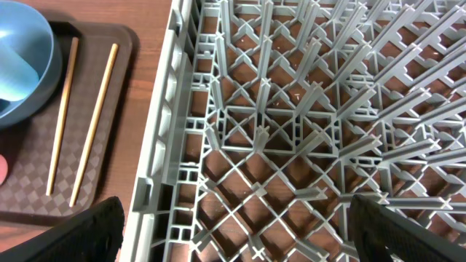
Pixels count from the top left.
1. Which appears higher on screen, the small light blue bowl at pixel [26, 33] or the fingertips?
The small light blue bowl at pixel [26, 33].
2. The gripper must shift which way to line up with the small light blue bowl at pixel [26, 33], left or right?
Left.
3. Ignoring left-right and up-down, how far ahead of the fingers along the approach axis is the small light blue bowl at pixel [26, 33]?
~0.311m.
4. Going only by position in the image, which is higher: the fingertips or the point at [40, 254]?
The fingertips.
